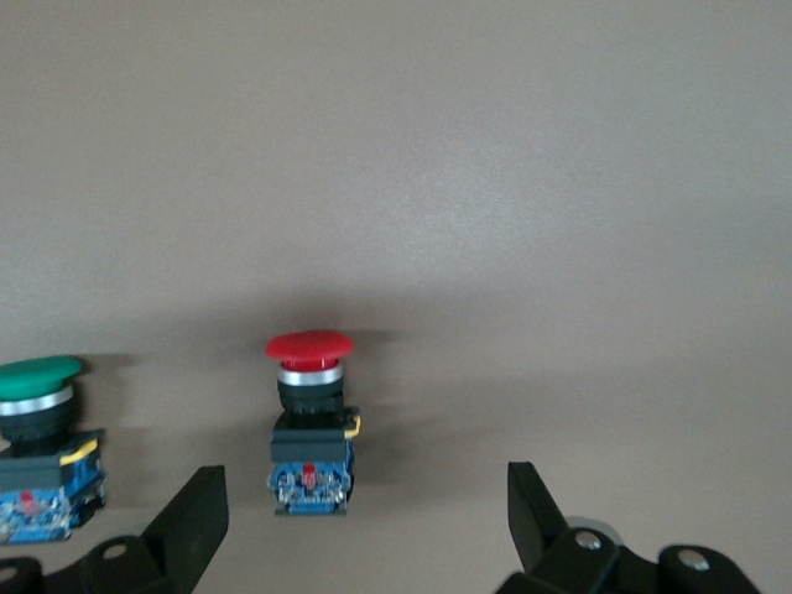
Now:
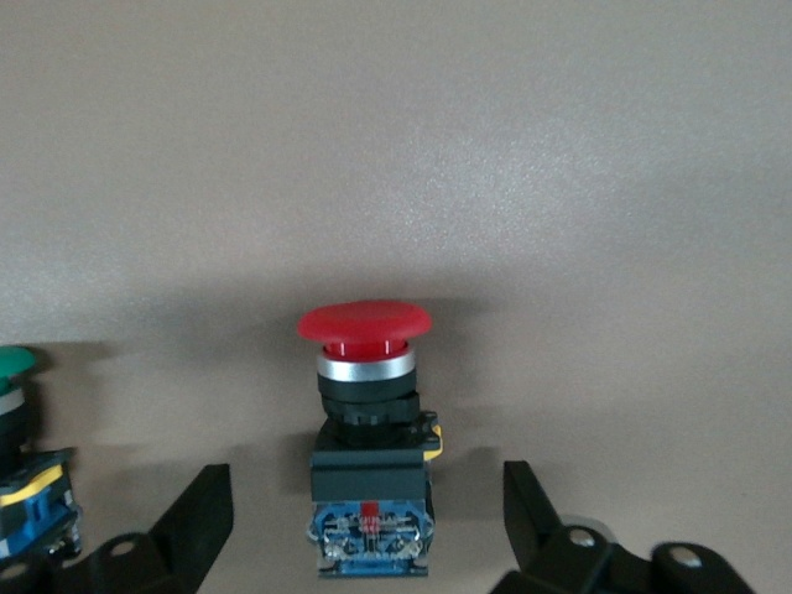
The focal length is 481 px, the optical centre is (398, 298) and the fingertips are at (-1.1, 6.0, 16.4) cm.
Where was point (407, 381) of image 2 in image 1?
[336, 386]
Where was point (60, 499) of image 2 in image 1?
[93, 465]
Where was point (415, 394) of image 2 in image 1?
[340, 394]
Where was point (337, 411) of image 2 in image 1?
[289, 404]
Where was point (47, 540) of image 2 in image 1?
[85, 492]
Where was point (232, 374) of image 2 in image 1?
[219, 378]
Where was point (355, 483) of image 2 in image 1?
[300, 451]
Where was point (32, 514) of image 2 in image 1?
[77, 473]
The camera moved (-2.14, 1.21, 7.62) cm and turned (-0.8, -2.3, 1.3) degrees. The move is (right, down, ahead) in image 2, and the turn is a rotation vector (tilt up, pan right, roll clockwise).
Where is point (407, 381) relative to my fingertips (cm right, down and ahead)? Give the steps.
Same point in image 1: (336, 386)
Lens distortion: small
Without the rotation = (336, 386) rotated by (0.8, 2.3, -1.3) degrees = (358, 380)
Shift in x = 358 − 407 = -49 px
Pixels from centre = 358 − 398 = -40 px
Depth = (focal length × move right − pixels from centre × move ahead) ÷ shift = (481 × (-2.14) − (-40) × 7.62) ÷ (-49) = (-1029.34 − (-304.8)) ÷ (-49) = -724.54 ÷ (-49) = 14.8 cm
Right of the camera = (x − centre x) × depth ÷ focal length = (407 − 398) × 14.8 ÷ 481 = 0.3 cm
Down from the camera = (y − centre y) × depth ÷ focal length = (381 − 298) × 14.8 ÷ 481 = 2.6 cm
Offset = (right, down, depth) − fingertips = (0.3, 2.6, 14.8) − (-1.1, 6.0, 16.4) = (1.4, -3.4, -1.6) cm
Is that point where the fingertips would close? no
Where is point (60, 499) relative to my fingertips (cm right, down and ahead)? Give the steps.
Same point in image 1: (93, 465)
Lens distortion: small
Without the rotation = (93, 465) rotated by (0.8, 2.3, -1.3) degrees = (124, 460)
Shift in x = 124 − 60 = 64 px
Pixels from centre = 124 − 398 = -274 px
Depth = (focal length × move right − pixels from centre × move ahead) ÷ shift = (481 × (-2.14) − (-274) × 7.62) ÷ 64 = (-1029.34 − (-2087.88)) ÷ 64 = 1058.54 ÷ 64 = 16.5 cm
Right of the camera ≈ -11.8 cm
Down from the camera ≈ 7.0 cm
Offset = (right, down, depth) − fingertips = (-11.8, 7.0, 16.5) − (-1.1, 6.0, 16.4) = (-10.7, 1.0, 0.1) cm
Is that point where the fingertips would close? no
